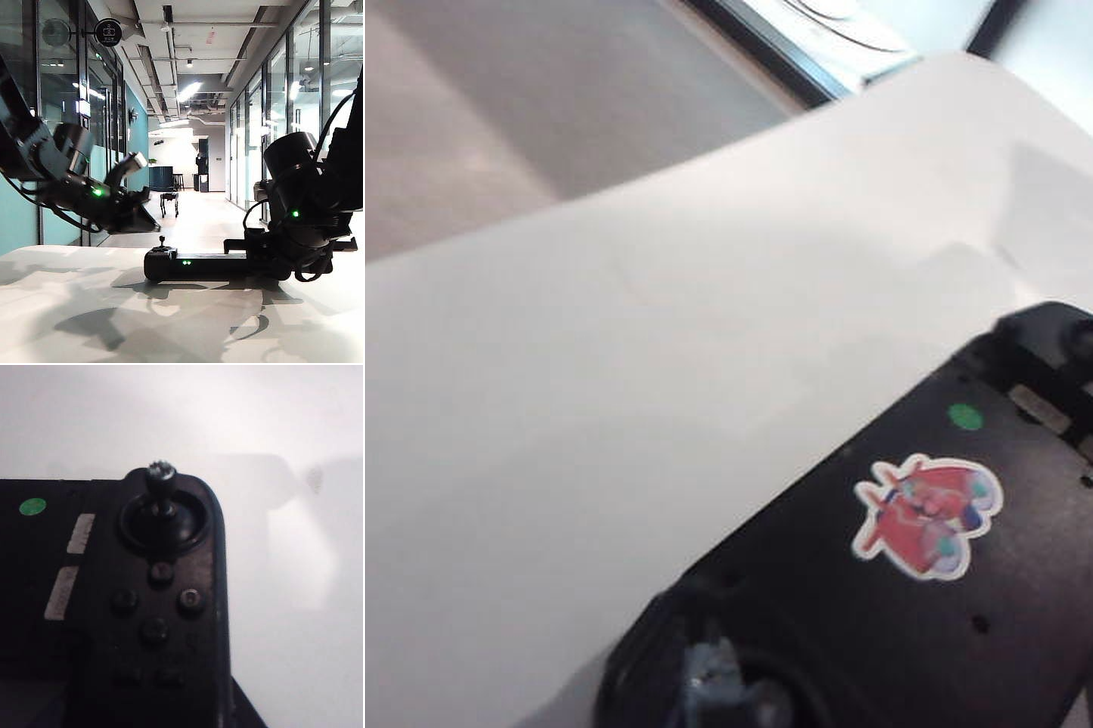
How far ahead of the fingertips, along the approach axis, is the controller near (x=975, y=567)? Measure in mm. around 68 millimetres
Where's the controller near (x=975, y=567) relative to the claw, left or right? right
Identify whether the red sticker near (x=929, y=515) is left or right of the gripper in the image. right
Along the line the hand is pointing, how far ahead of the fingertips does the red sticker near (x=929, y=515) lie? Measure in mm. around 78 millimetres
